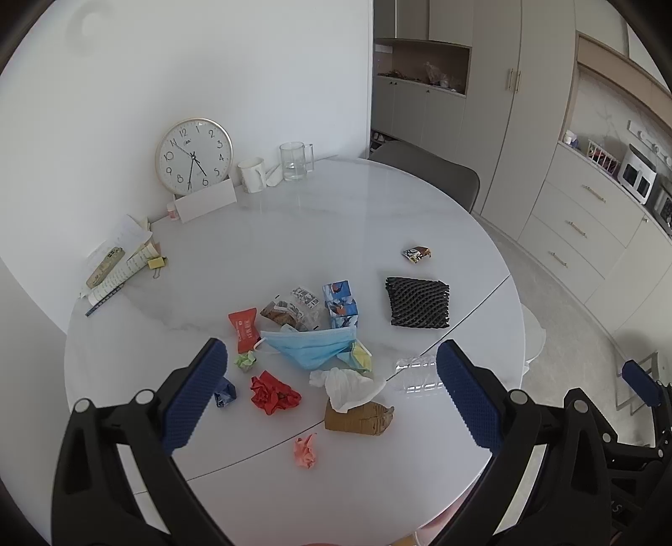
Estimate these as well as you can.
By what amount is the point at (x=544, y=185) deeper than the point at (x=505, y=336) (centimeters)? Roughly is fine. The point at (x=544, y=185) sits deeper in the scene than the point at (x=505, y=336), by 84 centimetres.
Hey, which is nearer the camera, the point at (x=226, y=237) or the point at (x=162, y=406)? When the point at (x=226, y=237) and the point at (x=162, y=406) are compared by distance to the camera, the closer is the point at (x=162, y=406).
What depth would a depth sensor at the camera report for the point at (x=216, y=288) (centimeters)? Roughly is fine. The estimated depth of the point at (x=216, y=288) from the camera is 54 centimetres.
